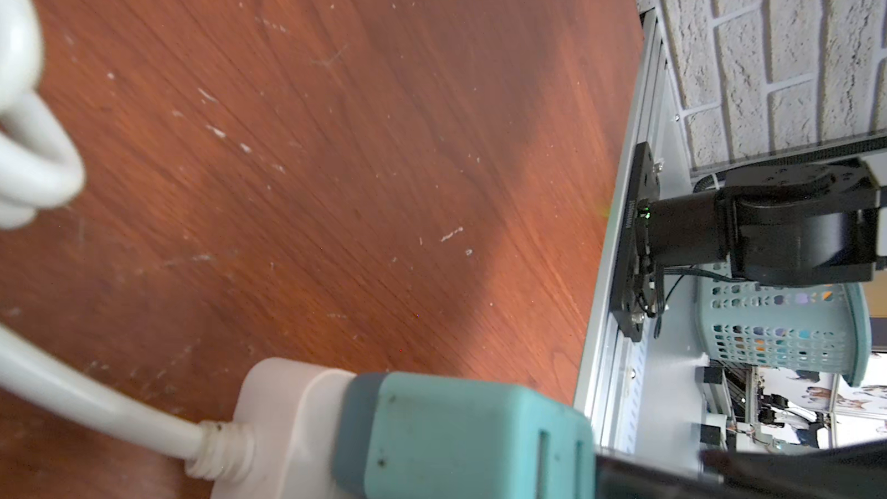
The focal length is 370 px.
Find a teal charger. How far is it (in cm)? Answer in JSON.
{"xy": [471, 456], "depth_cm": 6.4}
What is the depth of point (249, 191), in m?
0.106
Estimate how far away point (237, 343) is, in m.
0.103
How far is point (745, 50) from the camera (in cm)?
46.1
